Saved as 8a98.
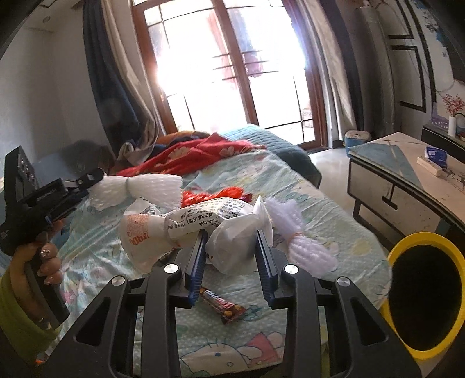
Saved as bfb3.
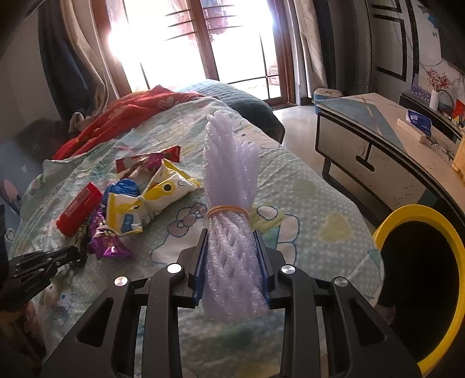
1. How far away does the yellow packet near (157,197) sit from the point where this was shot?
6.9 in
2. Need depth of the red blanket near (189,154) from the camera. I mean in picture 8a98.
23.9 in
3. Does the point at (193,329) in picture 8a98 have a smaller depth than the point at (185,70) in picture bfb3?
yes
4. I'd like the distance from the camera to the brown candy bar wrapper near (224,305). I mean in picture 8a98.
7.1 in
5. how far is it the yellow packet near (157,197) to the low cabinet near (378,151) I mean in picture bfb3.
28.2 in
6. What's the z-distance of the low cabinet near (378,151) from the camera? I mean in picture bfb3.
19.2 in
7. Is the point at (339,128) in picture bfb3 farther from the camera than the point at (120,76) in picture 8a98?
no
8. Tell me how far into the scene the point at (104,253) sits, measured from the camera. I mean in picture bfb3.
5.2 in
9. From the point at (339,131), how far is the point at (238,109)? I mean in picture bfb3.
17.7 in
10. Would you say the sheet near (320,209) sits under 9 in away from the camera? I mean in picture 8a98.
no
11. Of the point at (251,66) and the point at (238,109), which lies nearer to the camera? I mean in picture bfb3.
the point at (238,109)
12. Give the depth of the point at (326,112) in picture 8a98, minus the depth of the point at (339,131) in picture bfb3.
40.4 in
